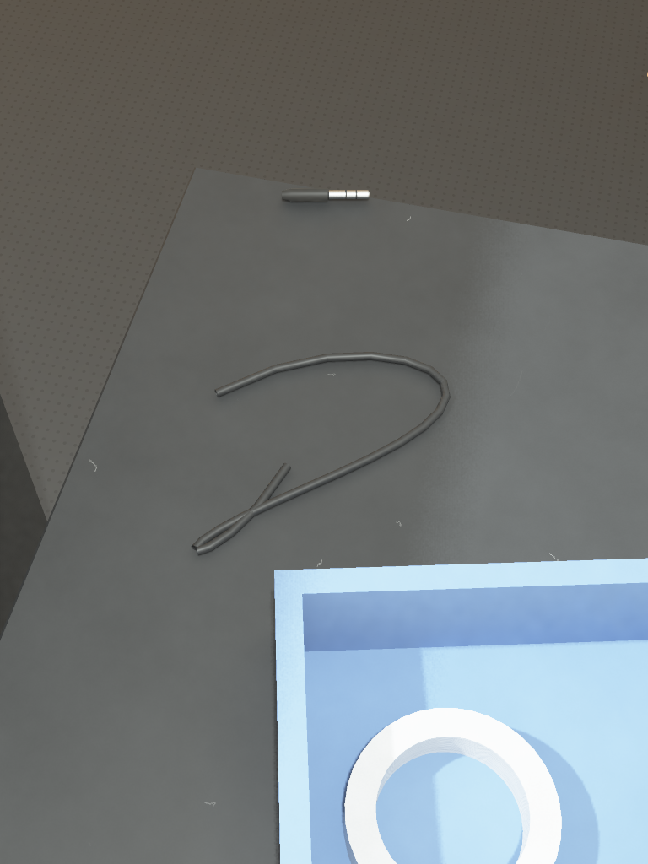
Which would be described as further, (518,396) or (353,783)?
(518,396)

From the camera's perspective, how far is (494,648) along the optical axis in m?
0.651

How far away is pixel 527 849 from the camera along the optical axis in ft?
1.860

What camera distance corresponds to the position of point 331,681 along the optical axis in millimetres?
639

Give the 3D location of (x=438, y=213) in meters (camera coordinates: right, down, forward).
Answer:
(0.082, -0.157, 0.842)

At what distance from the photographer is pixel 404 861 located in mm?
586

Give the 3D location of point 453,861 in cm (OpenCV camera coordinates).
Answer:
(6.5, 21.5, 58.7)

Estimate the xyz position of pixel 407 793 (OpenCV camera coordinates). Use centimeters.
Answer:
(4.3, 18.7, 60.5)

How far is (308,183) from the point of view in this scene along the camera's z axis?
198.3 cm

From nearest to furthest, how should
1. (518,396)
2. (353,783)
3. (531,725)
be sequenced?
(353,783) < (531,725) < (518,396)

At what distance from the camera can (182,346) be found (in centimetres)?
77.1

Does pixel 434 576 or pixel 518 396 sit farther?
pixel 518 396

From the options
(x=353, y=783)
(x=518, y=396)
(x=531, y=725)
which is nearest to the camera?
(x=353, y=783)

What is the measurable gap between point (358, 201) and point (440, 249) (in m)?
0.074

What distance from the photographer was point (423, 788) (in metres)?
0.607

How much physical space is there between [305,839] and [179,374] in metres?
0.333

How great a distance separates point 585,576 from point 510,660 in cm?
7.9

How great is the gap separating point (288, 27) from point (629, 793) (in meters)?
1.882

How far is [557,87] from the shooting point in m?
2.129

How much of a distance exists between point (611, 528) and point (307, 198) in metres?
0.323

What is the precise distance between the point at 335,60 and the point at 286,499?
163.3cm

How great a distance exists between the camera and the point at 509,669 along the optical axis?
2.113 ft
